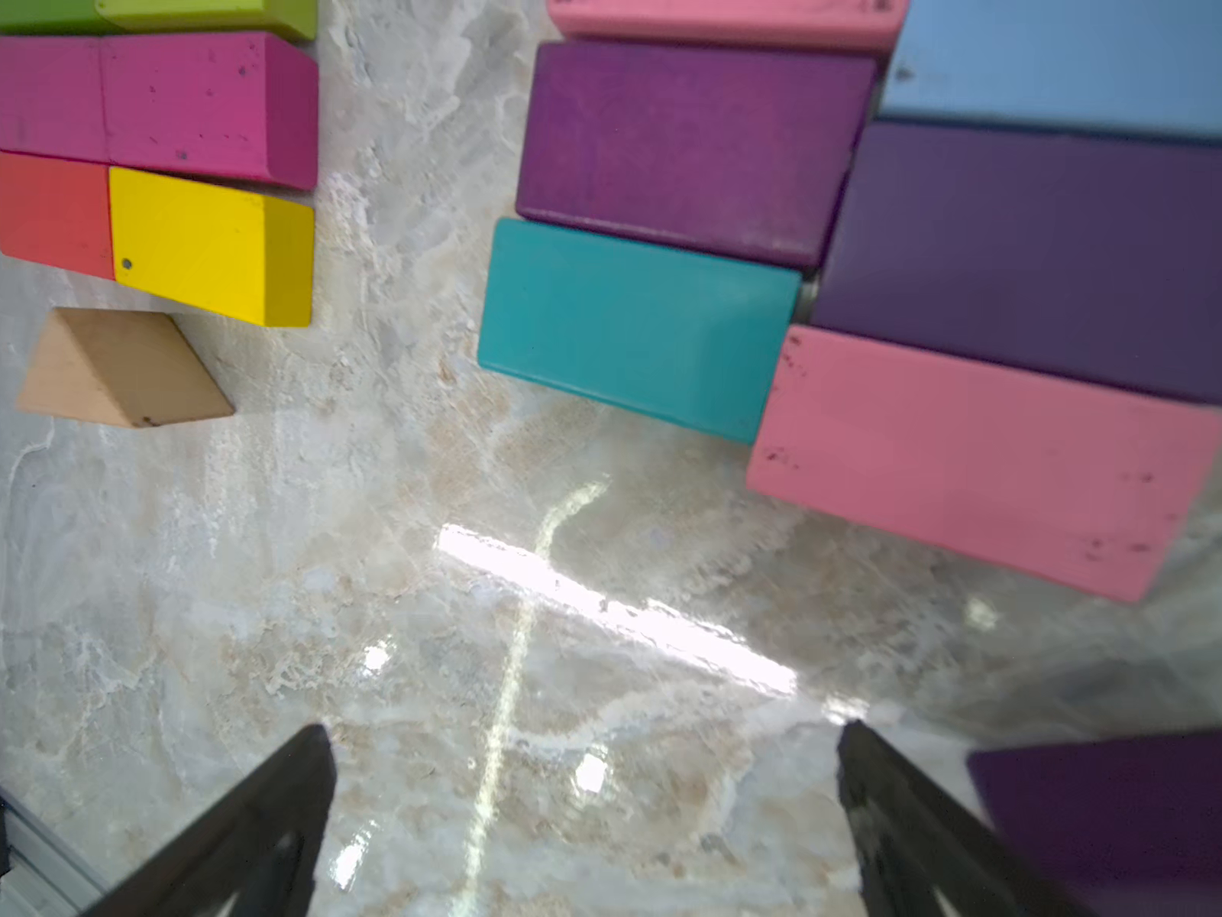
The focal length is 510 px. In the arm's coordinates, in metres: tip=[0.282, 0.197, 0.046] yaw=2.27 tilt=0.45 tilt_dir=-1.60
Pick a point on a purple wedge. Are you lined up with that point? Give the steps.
Purple wedge: pixel (1162, 818)
Where the gripper would land: (645, 653)
Error right in the image ≈ 0.089 m
Error up in the image ≈ 0.001 m
Image right, in the arm's axes = (cos(yaw), sin(yaw)) = (cos(2.27), sin(2.27)) = (-0.644, 0.765)
Image up, in the arm's axes = (-sin(yaw), cos(yaw)) = (-0.765, -0.644)
Move = error right × image right + error up × image up = 0.089 × (-0.644, 0.765) + 0.001 × (-0.765, -0.644) = (-0.058, 0.067) m
Goal = tip + move = (0.282, 0.197) + (-0.058, 0.067) = (0.224, 0.264) m
Distance to move = √((-0.058)² + 0.067²) = 0.089 m
Lined up (within 0.02 m)? 0.089 ≥ 0.02, so no
